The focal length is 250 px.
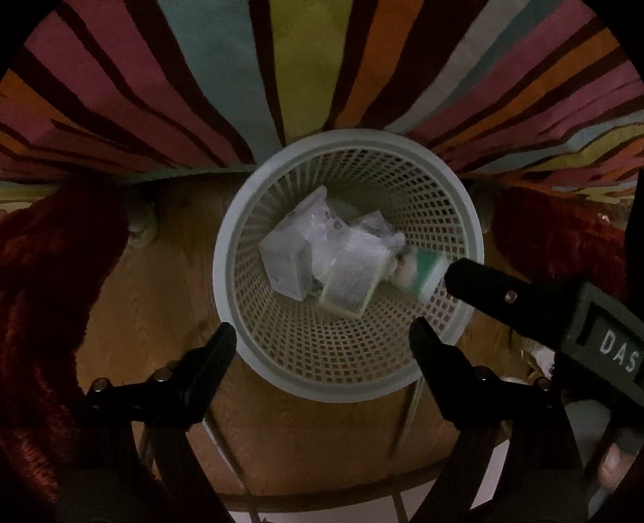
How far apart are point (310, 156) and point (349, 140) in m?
0.033

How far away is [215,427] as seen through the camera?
17.51 inches

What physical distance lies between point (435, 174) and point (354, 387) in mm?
216

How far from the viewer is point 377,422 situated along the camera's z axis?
1.646 feet

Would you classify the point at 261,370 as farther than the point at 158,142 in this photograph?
Yes

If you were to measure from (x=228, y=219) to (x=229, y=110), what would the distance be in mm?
79

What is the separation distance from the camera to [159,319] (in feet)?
1.291

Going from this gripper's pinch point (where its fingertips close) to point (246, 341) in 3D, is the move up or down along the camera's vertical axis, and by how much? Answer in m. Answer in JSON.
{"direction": "down", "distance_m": 0.031}

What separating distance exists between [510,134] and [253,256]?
0.876ft

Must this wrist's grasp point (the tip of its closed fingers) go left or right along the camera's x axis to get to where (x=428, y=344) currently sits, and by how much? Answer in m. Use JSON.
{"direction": "right", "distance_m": 0.044}

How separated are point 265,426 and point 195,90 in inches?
23.64

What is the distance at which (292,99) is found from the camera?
4.53 inches

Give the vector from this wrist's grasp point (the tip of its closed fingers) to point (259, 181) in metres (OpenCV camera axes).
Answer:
(-0.045, -0.092, 0.037)

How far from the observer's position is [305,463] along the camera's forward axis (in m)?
0.503

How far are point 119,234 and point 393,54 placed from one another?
0.315 meters

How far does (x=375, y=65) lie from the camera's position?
8.6 cm

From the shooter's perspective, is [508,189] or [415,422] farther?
[415,422]

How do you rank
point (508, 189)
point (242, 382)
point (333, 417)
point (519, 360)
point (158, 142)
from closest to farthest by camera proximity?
point (158, 142), point (508, 189), point (242, 382), point (333, 417), point (519, 360)

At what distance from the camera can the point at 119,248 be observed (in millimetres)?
227

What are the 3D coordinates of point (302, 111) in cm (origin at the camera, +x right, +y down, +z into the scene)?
(-1.2, -9.2, 13.1)

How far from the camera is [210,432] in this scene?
0.422 m

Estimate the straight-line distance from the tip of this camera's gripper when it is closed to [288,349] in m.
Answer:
0.125

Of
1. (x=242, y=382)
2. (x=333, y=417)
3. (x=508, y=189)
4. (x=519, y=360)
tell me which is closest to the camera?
(x=508, y=189)

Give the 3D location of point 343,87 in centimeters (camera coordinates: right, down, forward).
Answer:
(1.1, -9.1, 10.5)

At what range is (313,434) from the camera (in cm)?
48.5

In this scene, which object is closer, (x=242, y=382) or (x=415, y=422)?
(x=242, y=382)

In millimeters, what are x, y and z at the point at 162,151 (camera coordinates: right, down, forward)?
(-130, -90, 157)
